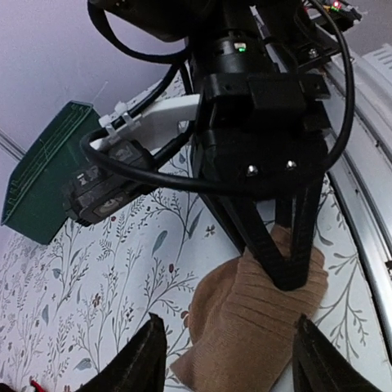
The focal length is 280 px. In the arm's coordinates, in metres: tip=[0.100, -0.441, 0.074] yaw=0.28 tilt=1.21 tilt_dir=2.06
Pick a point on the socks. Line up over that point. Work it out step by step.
Socks: at (246, 326)
Where the gripper would land: (262, 344)
Offset right in the image ≈ -0.005 m
Offset up in the image ≈ 0.009 m
Image right, in the arm's axes = (cos(yaw), sin(yaw)) = (cos(0.28), sin(0.28)) = (0.961, 0.276)
Image up, in the arm's axes = (-sin(yaw), cos(yaw)) = (-0.276, 0.961)
Move = offset right × image right + offset up × image up = -0.005 × (0.961, 0.276) + 0.009 × (-0.276, 0.961) = (-0.007, 0.007) m
Target = tip + move = (0.100, -0.441) + (-0.007, 0.007) = (0.093, -0.434) m
Distance to move = √((-0.007)² + 0.007²) = 0.010 m
Lined up already (within 0.02 m)? 0.010 < 0.02, so yes
